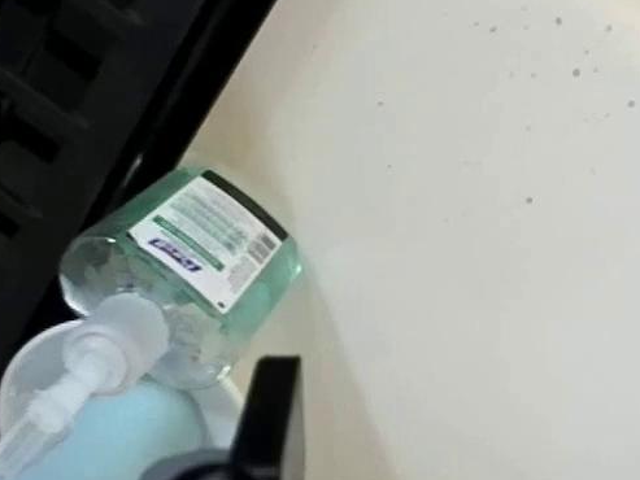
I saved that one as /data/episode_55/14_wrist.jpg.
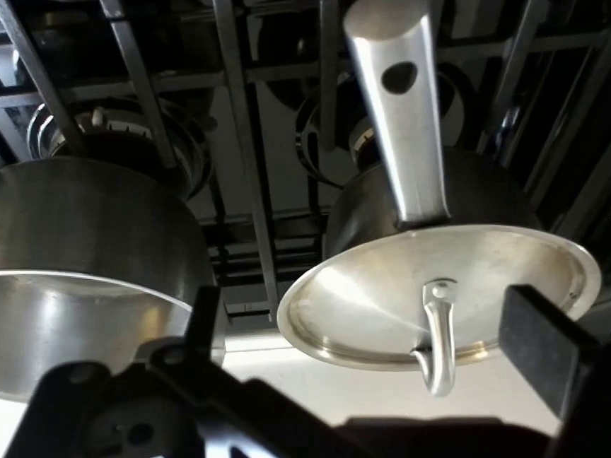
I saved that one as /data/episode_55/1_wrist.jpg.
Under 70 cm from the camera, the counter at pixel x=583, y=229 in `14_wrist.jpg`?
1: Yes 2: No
1
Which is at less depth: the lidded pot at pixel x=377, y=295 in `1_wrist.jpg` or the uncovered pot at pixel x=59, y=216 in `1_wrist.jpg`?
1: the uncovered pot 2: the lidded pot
1
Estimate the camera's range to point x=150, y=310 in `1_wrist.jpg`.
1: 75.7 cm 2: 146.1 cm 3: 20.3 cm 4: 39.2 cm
4
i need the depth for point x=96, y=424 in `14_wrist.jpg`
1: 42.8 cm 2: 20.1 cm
1
